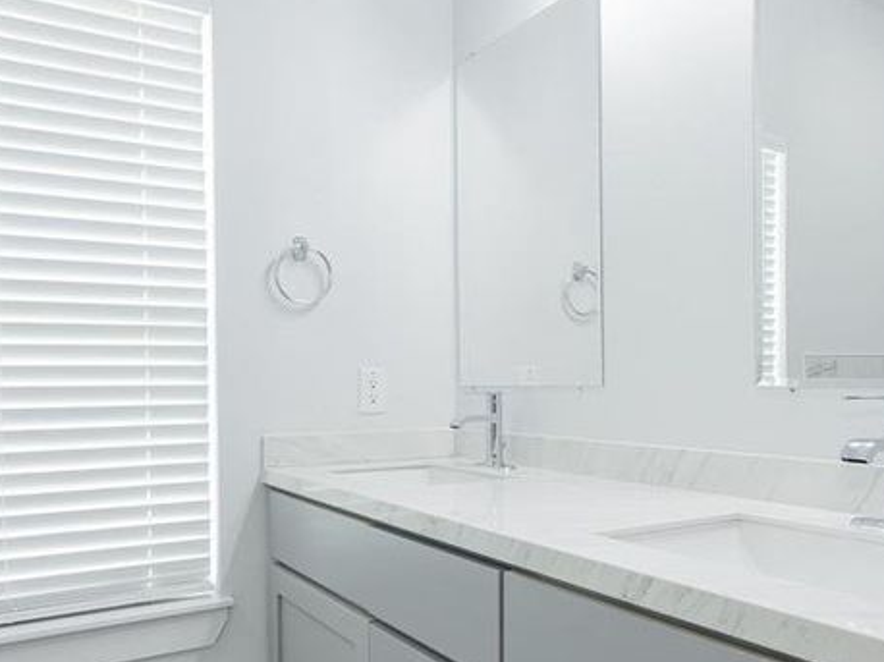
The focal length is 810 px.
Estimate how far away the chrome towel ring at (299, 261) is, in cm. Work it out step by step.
Endpoints: (326, 252), (276, 303)
Actual size ≈ 17.2 cm
Size in the image = √((326 - 276)² + (303 - 252)²) = 71 px
Distance from the camera = focal length × actual size / size in the image = 810 × 17.2 / 71 = 196.2 cm
